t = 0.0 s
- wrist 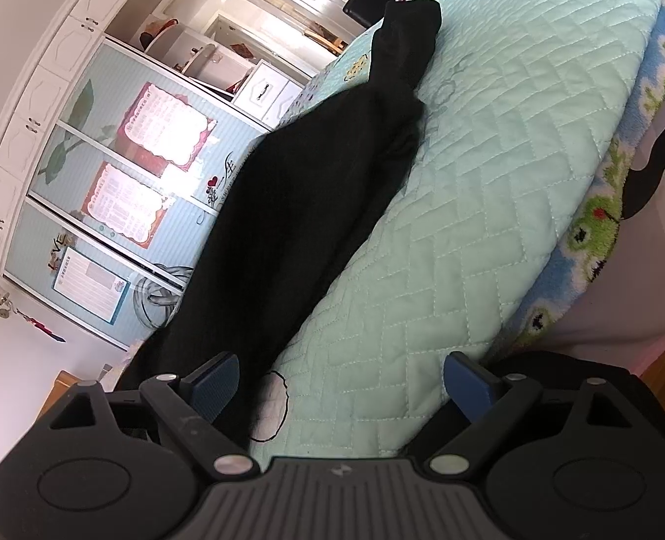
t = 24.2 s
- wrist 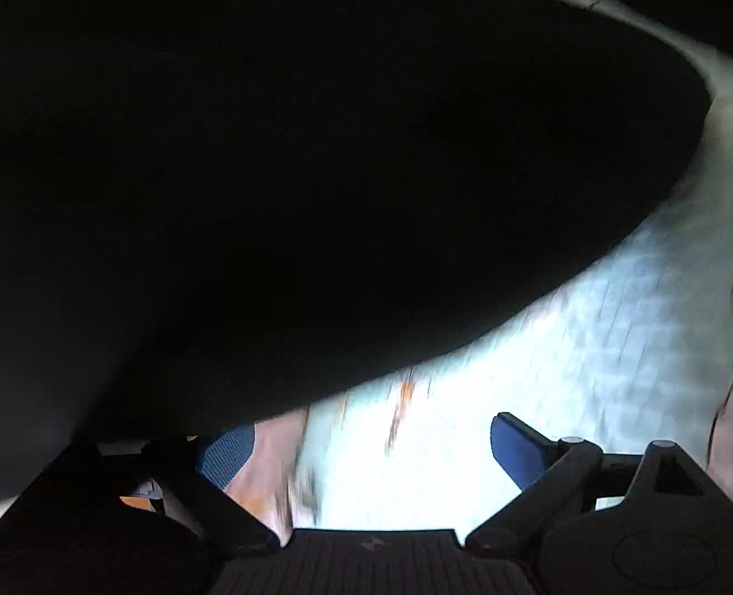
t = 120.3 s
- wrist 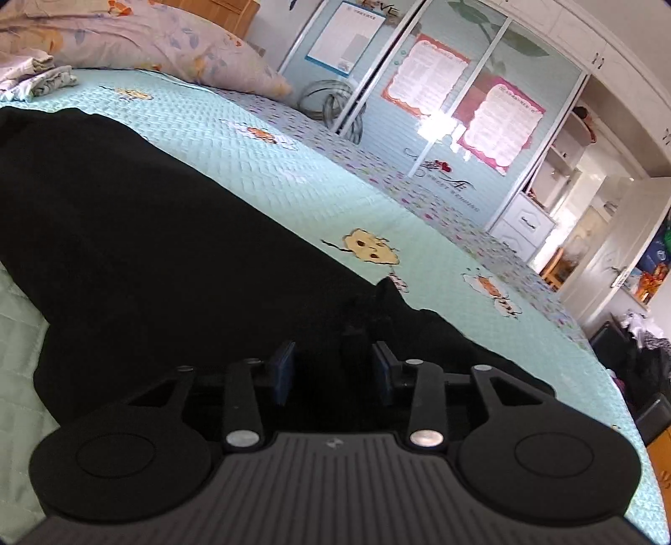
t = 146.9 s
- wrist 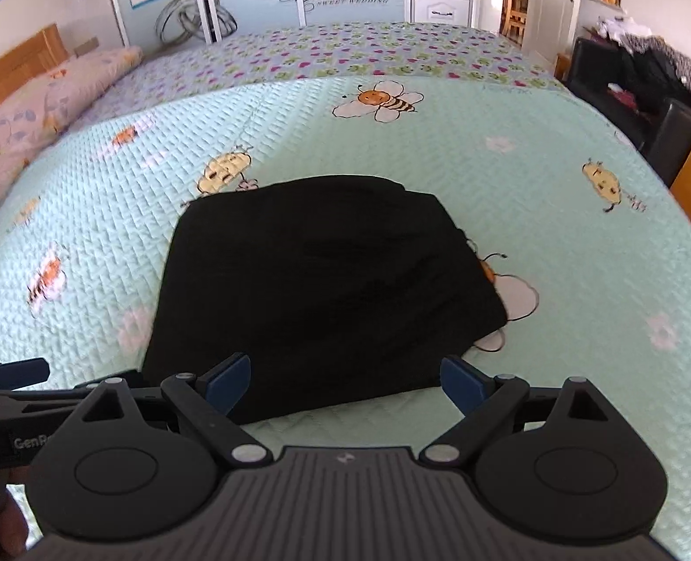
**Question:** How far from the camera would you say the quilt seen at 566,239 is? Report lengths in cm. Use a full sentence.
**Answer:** In this image, the depth of the quilt seen at 566,239 is roughly 33 centimetres.

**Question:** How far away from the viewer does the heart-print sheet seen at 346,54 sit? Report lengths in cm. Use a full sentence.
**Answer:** From the viewpoint of this photo, the heart-print sheet seen at 346,54 is 76 centimetres away.

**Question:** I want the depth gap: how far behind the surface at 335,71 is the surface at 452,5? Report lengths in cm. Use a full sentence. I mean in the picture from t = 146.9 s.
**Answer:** The depth gap between the surface at 335,71 and the farther surface at 452,5 is 87 centimetres.

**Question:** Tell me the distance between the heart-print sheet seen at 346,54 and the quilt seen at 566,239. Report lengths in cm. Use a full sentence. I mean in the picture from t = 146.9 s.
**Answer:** The heart-print sheet seen at 346,54 and the quilt seen at 566,239 sit about 77 centimetres from each other.

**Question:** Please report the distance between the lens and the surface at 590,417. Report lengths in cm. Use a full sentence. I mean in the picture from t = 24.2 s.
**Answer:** The surface at 590,417 lies at roughly 21 centimetres from the camera.

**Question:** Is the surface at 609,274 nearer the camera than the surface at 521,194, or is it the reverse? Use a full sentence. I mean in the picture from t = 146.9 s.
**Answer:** Comparing how far the surface at 609,274 and the surface at 521,194 are from the camera, the nearer is the surface at 609,274.

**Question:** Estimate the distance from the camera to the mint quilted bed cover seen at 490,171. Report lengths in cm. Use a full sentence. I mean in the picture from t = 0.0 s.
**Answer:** Seen from the camera, the mint quilted bed cover seen at 490,171 lies at a depth of 18 centimetres.

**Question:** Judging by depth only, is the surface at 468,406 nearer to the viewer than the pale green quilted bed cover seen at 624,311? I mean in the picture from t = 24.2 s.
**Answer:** no

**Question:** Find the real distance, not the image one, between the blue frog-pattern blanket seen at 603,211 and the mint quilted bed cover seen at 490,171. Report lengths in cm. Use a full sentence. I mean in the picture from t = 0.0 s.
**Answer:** The vector from the blue frog-pattern blanket seen at 603,211 to the mint quilted bed cover seen at 490,171 has a length of 7 centimetres.

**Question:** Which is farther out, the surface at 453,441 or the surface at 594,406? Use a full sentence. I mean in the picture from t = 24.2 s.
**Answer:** As for the surface at 453,441 and the surface at 594,406, the farther away is the surface at 453,441.

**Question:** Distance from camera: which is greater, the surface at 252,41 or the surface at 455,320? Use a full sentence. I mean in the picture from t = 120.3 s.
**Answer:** As for the surface at 252,41 and the surface at 455,320, the farther away is the surface at 252,41.

